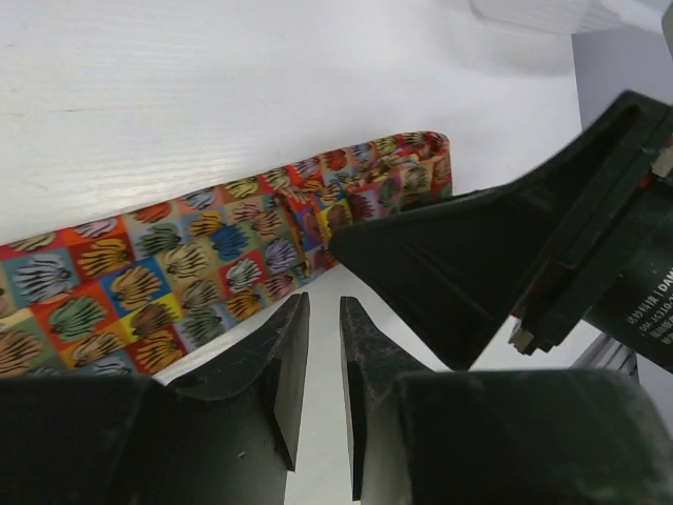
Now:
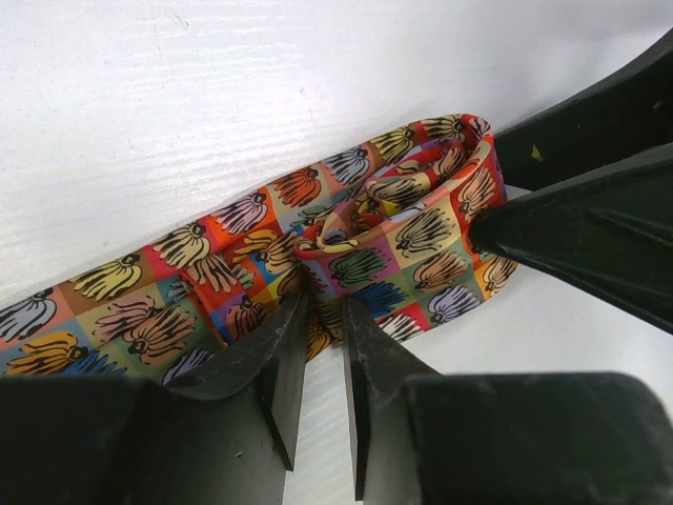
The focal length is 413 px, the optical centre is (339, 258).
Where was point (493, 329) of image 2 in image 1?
hidden
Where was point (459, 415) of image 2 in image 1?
on the gripper
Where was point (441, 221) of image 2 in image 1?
moved
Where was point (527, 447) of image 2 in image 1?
on the gripper
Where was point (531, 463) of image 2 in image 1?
on the gripper
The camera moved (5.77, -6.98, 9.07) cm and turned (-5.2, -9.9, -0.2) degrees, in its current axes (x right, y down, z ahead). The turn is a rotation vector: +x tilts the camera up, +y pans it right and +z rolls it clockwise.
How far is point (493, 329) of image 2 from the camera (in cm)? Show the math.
Same point in image 1: hidden, so can't triangulate
Depth by eye ≈ 21.2 cm
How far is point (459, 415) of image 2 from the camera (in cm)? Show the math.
Same point in image 1: it moves with the camera, so can't triangulate
Depth by eye ≈ 3.9 cm
